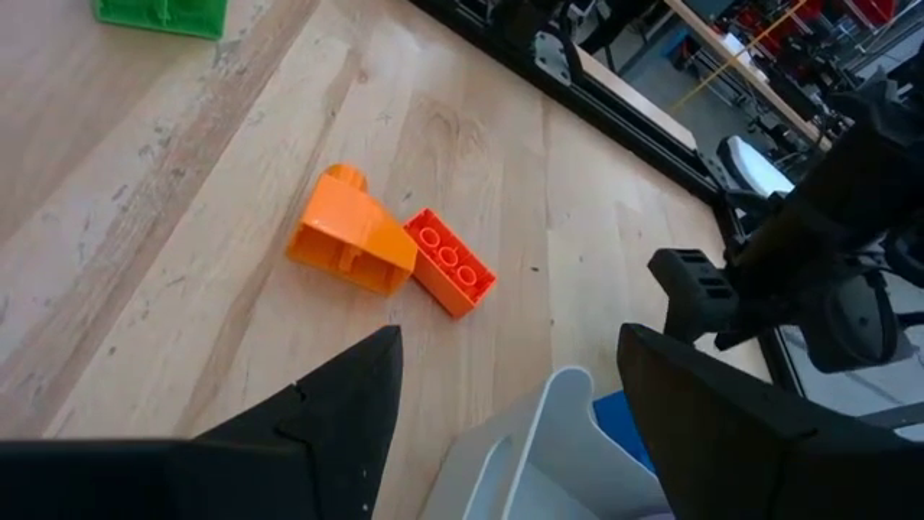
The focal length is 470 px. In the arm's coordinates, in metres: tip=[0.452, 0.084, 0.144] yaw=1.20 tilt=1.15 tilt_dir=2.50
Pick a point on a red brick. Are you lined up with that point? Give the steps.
Red brick: pixel (449, 260)
Where the gripper would land if lowered straight down: (322, 488)
Gap right in the picture ≈ 0.045 m
Gap up in the picture ≈ 0.131 m
Picture right, in the arm's axes = (cos(yaw), sin(yaw)) = (cos(1.20), sin(1.20)) = (0.362, 0.932)
Picture up, in the arm's axes = (-sin(yaw), cos(yaw)) = (-0.932, 0.362)
Move = gap right × picture right + gap up × picture up = 0.045 × (0.362, 0.932) + 0.131 × (-0.932, 0.362) = (-0.106, 0.089) m
Target = tip + move = (0.452, 0.084) + (-0.106, 0.089) = (0.346, 0.173) m
Distance to move = √((-0.106)² + 0.089²) = 0.138 m
Lined up (within 0.02 m)? 0.138 ≥ 0.02, so no
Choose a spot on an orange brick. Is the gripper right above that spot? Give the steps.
Orange brick: pixel (351, 240)
Where the gripper would land if lowered straight down: (322, 488)
Gap right in the picture ≈ -0.019 m (as if seen from straight overhead; perspective puts the point's pixel right of the landing spot)
Gap up in the picture ≈ 0.105 m
Picture right, in the arm's axes = (cos(yaw), sin(yaw)) = (cos(1.20), sin(1.20)) = (0.362, 0.932)
Picture up, in the arm's axes = (-sin(yaw), cos(yaw)) = (-0.932, 0.362)
Move = gap right × picture right + gap up × picture up = -0.019 × (0.362, 0.932) + 0.105 × (-0.932, 0.362) = (-0.105, 0.020) m
Target = tip + move = (0.452, 0.084) + (-0.105, 0.020) = (0.347, 0.104) m
Distance to move = √((-0.105)² + 0.020²) = 0.107 m
Lined up (within 0.02 m)? 0.107 ≥ 0.02, so no
